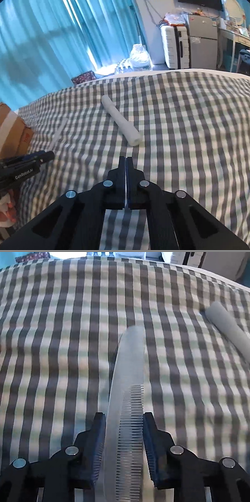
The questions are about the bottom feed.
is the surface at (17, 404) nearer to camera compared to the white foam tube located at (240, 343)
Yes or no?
Yes.
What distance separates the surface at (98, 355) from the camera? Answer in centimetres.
Around 15.5 centimetres.
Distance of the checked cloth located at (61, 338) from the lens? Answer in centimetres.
Around 15.7 centimetres.
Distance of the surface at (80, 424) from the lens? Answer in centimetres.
Around 13.0 centimetres.
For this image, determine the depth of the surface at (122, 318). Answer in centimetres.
Around 17.2 centimetres.
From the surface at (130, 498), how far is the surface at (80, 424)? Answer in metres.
Around 0.068 metres.
